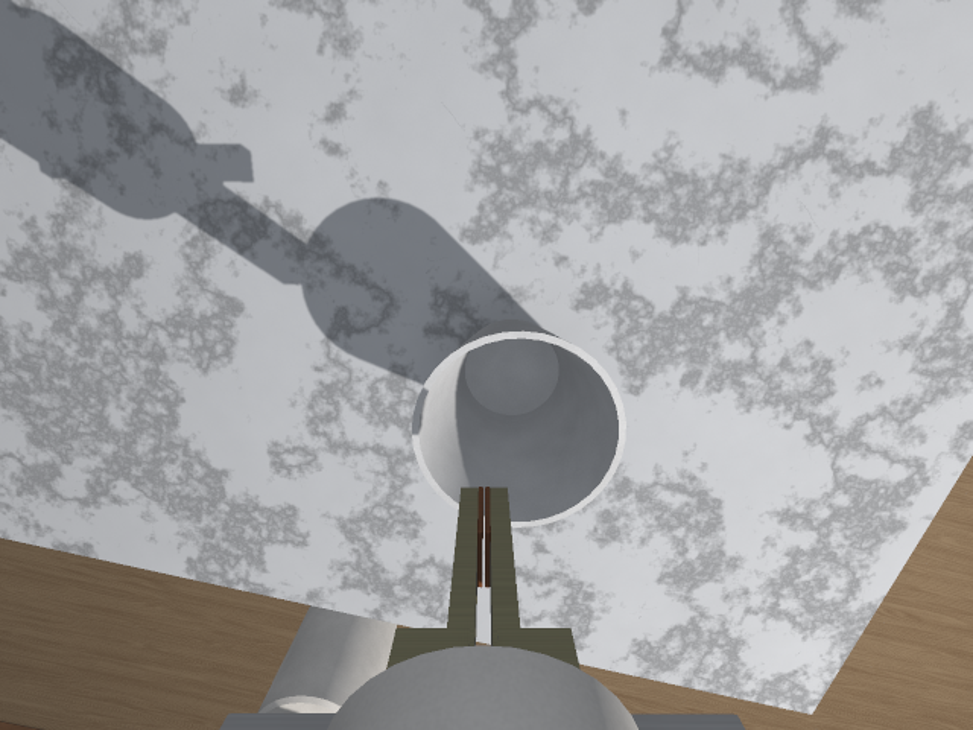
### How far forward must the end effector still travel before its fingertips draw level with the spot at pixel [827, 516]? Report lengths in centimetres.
Roughly 13.2 centimetres.

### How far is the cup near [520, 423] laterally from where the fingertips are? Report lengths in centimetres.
Right: 2.2 centimetres.

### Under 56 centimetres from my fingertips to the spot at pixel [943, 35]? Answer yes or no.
Yes.

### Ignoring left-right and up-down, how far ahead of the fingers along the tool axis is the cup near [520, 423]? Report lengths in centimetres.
Roughly 11.9 centimetres.

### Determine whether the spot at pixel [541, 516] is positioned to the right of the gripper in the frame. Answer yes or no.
Yes.

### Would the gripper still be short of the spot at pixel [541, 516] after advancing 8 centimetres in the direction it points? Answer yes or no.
No.

